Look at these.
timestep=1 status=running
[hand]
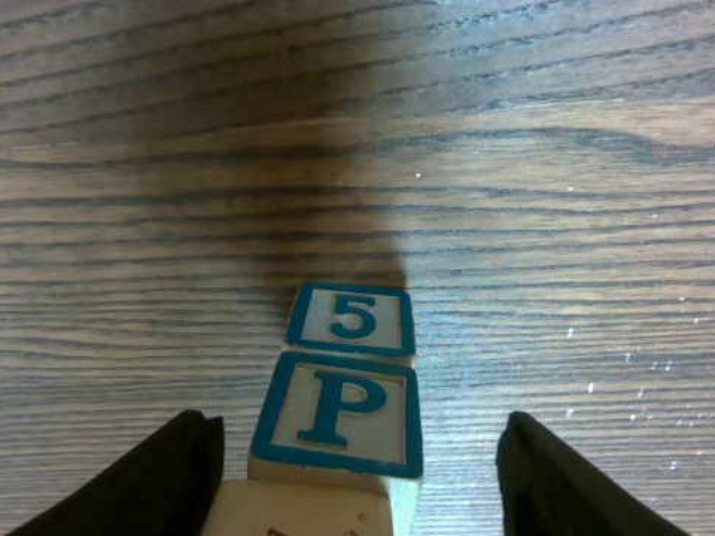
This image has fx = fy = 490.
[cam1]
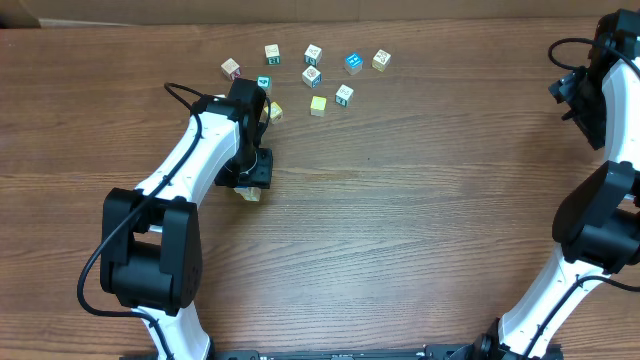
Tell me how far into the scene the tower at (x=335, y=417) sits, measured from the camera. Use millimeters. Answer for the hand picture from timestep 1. 84 mm.
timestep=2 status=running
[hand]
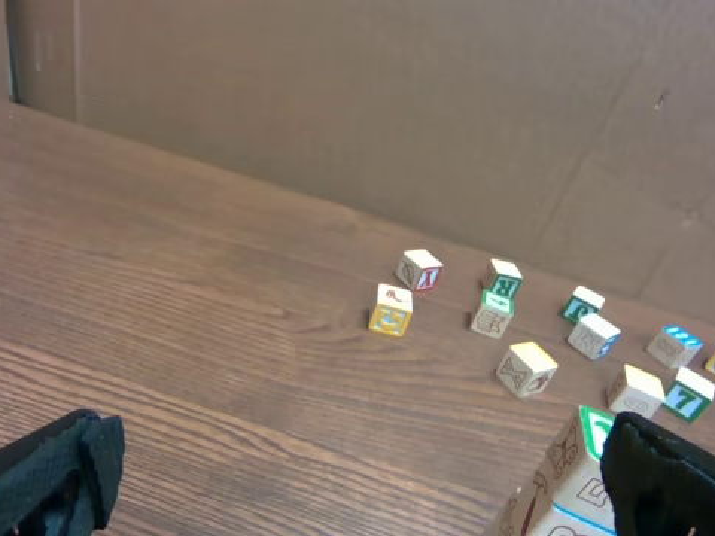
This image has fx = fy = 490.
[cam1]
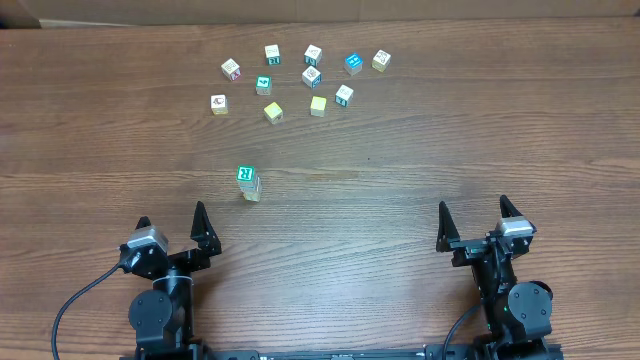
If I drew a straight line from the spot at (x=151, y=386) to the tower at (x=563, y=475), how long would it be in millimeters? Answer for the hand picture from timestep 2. 237 mm.
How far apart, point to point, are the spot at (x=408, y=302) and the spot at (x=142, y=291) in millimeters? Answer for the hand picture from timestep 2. 216 mm.
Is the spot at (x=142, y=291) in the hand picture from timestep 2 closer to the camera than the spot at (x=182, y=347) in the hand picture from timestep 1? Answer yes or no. No.
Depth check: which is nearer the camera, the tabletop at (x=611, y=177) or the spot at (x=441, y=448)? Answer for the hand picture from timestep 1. The tabletop at (x=611, y=177).
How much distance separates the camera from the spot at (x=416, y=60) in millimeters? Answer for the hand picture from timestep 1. 107 mm.
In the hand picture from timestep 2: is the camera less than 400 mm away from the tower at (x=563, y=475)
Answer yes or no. Yes.
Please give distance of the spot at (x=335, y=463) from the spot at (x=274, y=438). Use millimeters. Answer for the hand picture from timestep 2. 40 mm.
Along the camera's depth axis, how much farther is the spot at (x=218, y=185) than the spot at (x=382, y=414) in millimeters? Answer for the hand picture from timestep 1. 34 mm.
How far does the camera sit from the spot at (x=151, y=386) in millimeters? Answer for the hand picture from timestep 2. 299 mm.
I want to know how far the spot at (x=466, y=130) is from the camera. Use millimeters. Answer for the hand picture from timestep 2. 567 mm.
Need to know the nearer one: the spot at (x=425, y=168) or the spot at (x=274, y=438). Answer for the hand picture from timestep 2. The spot at (x=274, y=438).
